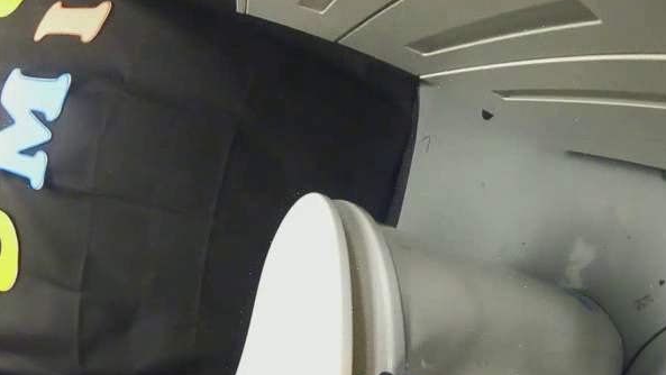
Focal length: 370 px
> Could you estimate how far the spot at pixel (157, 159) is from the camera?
Close to 98.3 centimeters.
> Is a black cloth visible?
Yep
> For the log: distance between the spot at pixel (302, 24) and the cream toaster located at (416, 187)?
I can't tell, because I don't see any cream toaster.
